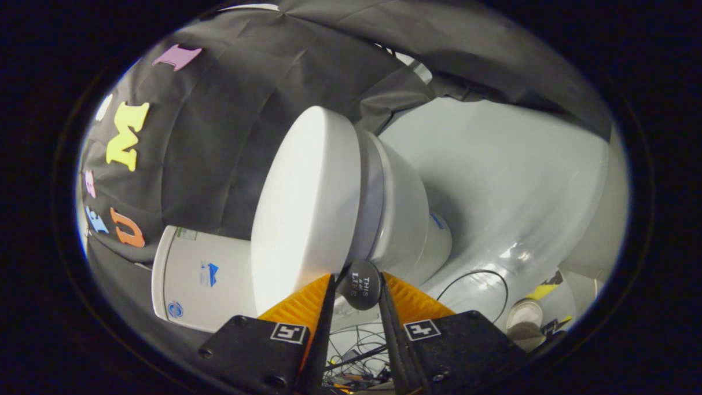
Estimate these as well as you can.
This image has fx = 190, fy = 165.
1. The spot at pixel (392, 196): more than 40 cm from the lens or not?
No.
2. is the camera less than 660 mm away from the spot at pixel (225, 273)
Yes.
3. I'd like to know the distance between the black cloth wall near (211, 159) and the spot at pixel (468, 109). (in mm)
I get 1167 mm.
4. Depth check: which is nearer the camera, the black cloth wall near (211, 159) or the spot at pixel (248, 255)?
Looks like the spot at pixel (248, 255).
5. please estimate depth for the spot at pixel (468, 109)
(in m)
Around 0.515 m.
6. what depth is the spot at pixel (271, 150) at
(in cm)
About 89.0 cm from the camera.
